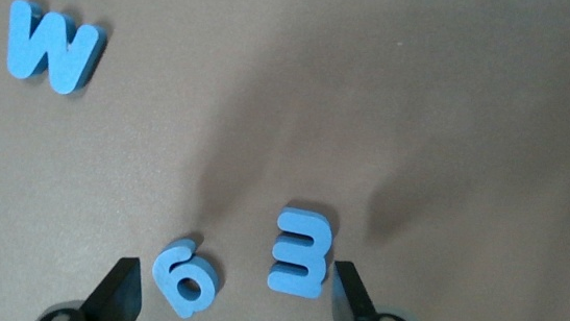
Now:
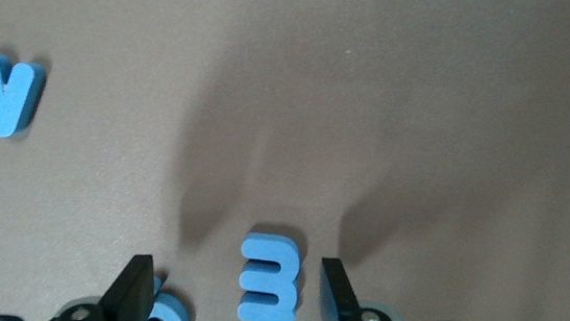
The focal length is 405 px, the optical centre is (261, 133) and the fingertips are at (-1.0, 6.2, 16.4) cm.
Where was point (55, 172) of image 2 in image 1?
[106, 132]
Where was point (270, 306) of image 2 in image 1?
[299, 277]
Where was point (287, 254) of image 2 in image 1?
[320, 230]
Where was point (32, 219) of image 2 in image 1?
[79, 175]
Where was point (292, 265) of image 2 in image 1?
[324, 240]
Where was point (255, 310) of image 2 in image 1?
[285, 279]
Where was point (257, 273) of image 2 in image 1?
[290, 245]
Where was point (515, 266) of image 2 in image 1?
[534, 257]
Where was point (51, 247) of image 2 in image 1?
[94, 203]
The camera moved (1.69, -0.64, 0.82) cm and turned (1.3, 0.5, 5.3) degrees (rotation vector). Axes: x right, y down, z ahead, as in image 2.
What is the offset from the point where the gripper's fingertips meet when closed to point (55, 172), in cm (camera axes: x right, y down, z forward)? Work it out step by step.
In image 1: (106, 132)
Lens distortion: small
Corrected for the turn = (106, 132) rotated by (-1.3, -0.5, -5.3) degrees = (103, 156)
Disparity in x = 103 - 55 = 48 px
Pixels from centre = 103 - 261 = -158 px
Depth = (focal length * move right - pixels from centre * move ahead) / disparity = (405 * 1.69 - (-158) * 0.82) / 48 = (684.45 - (-129.56)) / 48 = 814.01 / 48 = 17.0 cm
Right of the camera = (x - centre x) * depth / focal length = (55 - 261) * 17.0 / 405 = -8.6 cm
Down from the camera = (y - centre y) * depth / focal length = (172 - 133) * 17.0 / 405 = 1.6 cm
Offset = (right, down, depth) - fingertips = (-8.6, 1.6, 17.0) - (-1.0, 6.2, 16.4) = (-7.6, -4.6, 0.6) cm
Would the fingertips close on that exact spot? no
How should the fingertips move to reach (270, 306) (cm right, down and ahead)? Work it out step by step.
In image 1: (299, 277)
Lens distortion: small
Corrected for the turn = (299, 277) rotated by (-1.3, -0.5, -5.3) degrees = (309, 283)
Disparity in x = 309 - 270 = 39 px
Pixels from centre = 309 - 261 = 48 px
Depth = (focal length * move right - pixels from centre * move ahead) / disparity = (405 * 1.69 - 48 * 0.82) / 39 = (684.45 - 39.36) / 39 = 645.09 / 39 = 16.5 cm
Right of the camera = (x - centre x) * depth / focal length = (270 - 261) * 16.5 / 405 = 0.4 cm
Down from the camera = (y - centre y) * depth / focal length = (306 - 133) * 16.5 / 405 = 7.0 cm
Offset = (right, down, depth) - fingertips = (0.4, 7.0, 16.5) - (-1.0, 6.2, 16.4) = (1.4, 0.8, 0.1) cm
Would the fingertips close on that exact spot? yes
